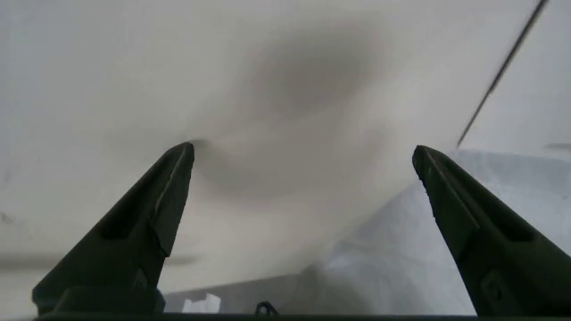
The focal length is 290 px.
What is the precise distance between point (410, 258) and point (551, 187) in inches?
12.04

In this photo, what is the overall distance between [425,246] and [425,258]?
2.4 cm

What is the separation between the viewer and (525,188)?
0.581 m

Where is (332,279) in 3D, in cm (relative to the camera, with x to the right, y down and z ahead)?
(11.2, 27.6, 66.2)

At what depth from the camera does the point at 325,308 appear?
2.128ft

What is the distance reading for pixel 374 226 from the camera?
26.37 inches

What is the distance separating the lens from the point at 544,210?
558 millimetres

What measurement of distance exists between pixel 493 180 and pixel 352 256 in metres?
0.341

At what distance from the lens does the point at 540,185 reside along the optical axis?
0.574m

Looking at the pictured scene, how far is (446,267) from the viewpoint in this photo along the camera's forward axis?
0.589 m

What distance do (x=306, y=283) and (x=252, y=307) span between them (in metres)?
0.154

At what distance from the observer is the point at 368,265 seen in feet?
2.118

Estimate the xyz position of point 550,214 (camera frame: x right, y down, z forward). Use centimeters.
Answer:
(51.6, 10.7, 55.2)

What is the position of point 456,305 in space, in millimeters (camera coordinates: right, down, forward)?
(340, 288, 563)

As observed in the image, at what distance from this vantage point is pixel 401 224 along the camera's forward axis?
648 mm

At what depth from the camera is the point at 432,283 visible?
0.590 m
